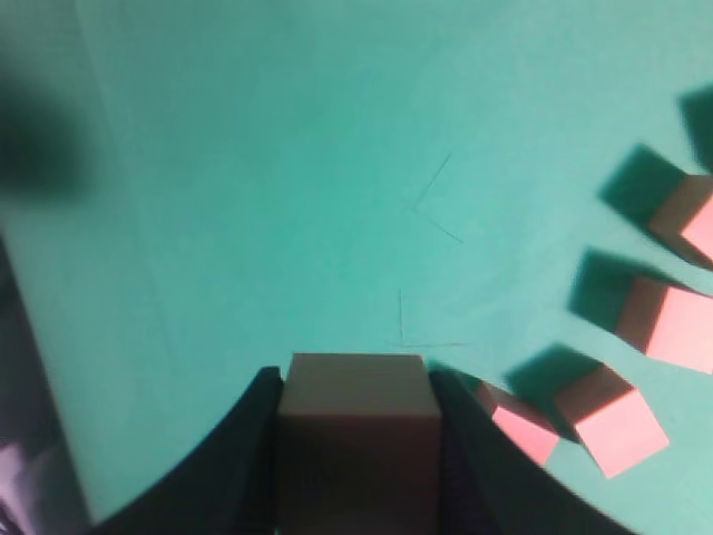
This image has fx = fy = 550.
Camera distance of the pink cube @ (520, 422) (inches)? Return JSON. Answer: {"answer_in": 9.3}
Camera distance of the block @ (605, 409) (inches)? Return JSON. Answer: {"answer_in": 9.1}
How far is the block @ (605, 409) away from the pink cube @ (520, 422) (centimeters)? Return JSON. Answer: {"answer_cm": 3.5}
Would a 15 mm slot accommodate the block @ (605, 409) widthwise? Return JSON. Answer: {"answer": false}
